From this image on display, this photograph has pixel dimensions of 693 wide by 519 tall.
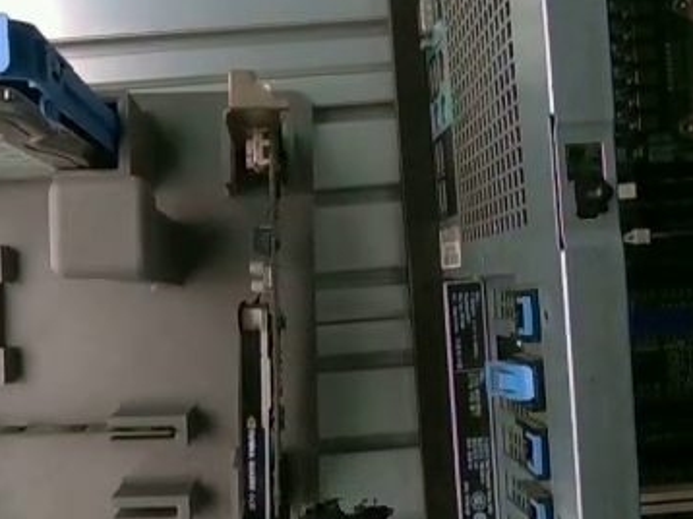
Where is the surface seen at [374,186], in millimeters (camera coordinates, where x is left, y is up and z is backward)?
(-13, 34, -371)

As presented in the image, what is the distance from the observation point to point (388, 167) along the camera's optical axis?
372 millimetres

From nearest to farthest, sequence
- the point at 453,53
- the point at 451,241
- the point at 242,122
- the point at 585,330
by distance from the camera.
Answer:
the point at 585,330 < the point at 242,122 < the point at 453,53 < the point at 451,241

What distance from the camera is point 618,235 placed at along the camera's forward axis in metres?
0.20

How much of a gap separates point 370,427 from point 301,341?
5.4cm

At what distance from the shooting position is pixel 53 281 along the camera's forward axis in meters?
0.35

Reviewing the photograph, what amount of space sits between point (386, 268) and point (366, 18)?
0.393 feet

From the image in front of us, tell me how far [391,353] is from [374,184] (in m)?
0.08

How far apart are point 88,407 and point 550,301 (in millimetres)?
232

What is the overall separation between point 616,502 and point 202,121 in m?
0.25

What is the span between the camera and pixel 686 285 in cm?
35.9

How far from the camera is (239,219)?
1.180 ft

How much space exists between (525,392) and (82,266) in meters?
0.14

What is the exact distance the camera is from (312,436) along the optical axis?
0.36m

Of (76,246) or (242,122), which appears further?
(242,122)

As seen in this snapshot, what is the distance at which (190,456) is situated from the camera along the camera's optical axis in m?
0.35

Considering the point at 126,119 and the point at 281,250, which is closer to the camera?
the point at 126,119

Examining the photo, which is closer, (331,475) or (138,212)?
(138,212)

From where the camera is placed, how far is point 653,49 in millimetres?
357

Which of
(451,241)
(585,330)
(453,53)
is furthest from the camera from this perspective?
(451,241)

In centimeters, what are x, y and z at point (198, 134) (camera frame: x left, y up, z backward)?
(7.0, 5.9, -36.1)

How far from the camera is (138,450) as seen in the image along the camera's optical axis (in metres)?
0.35

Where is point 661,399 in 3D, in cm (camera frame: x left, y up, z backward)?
(-14.6, -6.5, -35.7)
